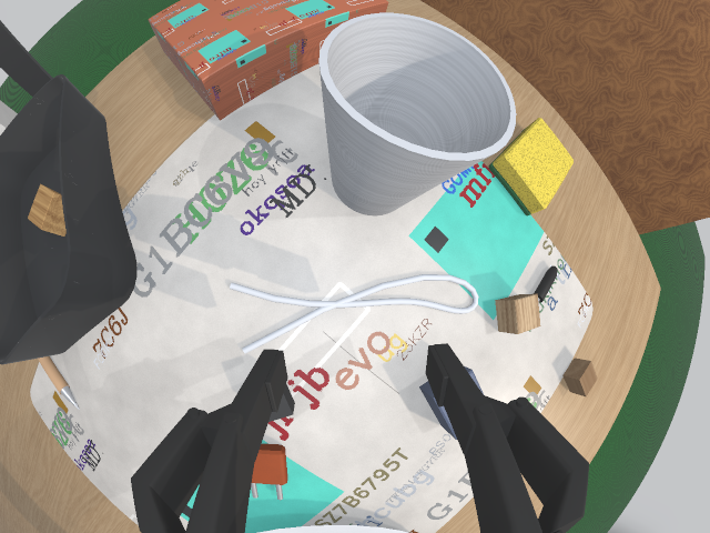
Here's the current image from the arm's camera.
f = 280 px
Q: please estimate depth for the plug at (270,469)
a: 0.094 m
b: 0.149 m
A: b
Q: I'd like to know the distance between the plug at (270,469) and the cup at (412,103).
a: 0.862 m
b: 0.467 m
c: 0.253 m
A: c
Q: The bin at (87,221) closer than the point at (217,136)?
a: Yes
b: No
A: a
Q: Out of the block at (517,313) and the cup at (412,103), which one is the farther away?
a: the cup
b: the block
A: b
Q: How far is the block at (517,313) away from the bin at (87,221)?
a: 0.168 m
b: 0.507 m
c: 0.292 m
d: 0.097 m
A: c
